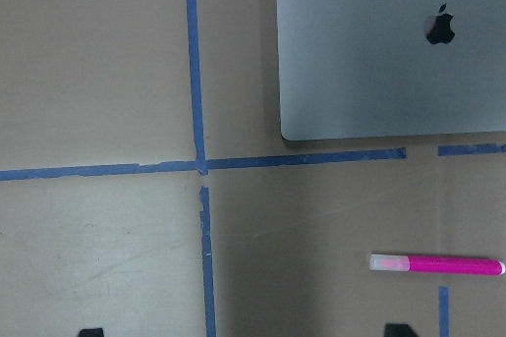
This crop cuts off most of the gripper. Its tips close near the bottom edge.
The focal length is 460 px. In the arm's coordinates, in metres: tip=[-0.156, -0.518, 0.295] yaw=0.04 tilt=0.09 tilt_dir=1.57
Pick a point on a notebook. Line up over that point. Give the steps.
Notebook: at (400, 33)
Where the gripper would land: (219, 222)
Error right in the picture ≈ 0.179 m
Error up in the picture ≈ 0.183 m
Picture right, in the arm's axes = (cos(yaw), sin(yaw)) = (cos(0.04), sin(0.04)) = (0.999, 0.040)
Picture up, in the arm's axes = (-sin(yaw), cos(yaw)) = (-0.040, 0.999)
Move = error right × picture right + error up × picture up = 0.179 × (0.999, 0.040) + 0.183 × (-0.040, 0.999) = (0.172, 0.190) m
Goal = tip + move = (-0.156, -0.518) + (0.172, 0.190) = (0.016, -0.328) m
Distance to move = √(0.172² + 0.190²) = 0.256 m
Lined up to begin with (within 0.02 m)? 0.256 ≥ 0.02, so no
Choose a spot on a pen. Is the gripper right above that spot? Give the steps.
Pen: at (436, 266)
Where the gripper would land: (219, 222)
Error right in the picture ≈ 0.217 m
Error up in the picture ≈ -0.049 m
Picture right, in the arm's axes = (cos(yaw), sin(yaw)) = (cos(0.04), sin(0.04)) = (0.999, 0.040)
Picture up, in the arm's axes = (-sin(yaw), cos(yaw)) = (-0.040, 0.999)
Move = error right × picture right + error up × picture up = 0.217 × (0.999, 0.040) + (-0.049) × (-0.040, 0.999) = (0.219, -0.040) m
Goal = tip + move = (-0.156, -0.518) + (0.219, -0.040) = (0.063, -0.558) m
Distance to move = √(0.219² + (-0.040)²) = 0.223 m
Lined up (within 0.02 m)? 0.223 ≥ 0.02, so no
